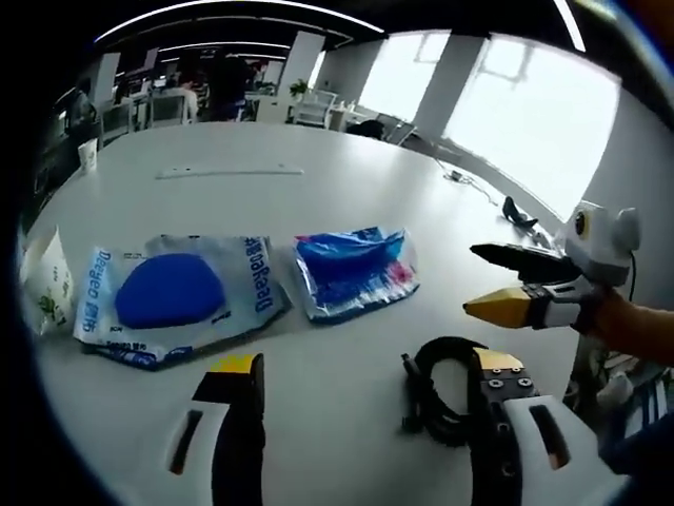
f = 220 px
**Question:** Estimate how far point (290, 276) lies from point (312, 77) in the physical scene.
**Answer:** Around 592.9 cm.

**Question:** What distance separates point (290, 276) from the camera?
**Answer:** 20.9 cm, roughly.

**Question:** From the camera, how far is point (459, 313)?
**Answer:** 24.4 cm.

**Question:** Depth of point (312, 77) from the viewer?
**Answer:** I'd estimate 398.6 cm.

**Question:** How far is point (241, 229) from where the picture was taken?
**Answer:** The camera is 23.5 cm from point (241, 229).

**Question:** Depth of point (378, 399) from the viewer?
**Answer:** Looks like 14.5 cm.

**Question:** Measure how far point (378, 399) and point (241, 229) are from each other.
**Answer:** Looks like 22.7 cm.

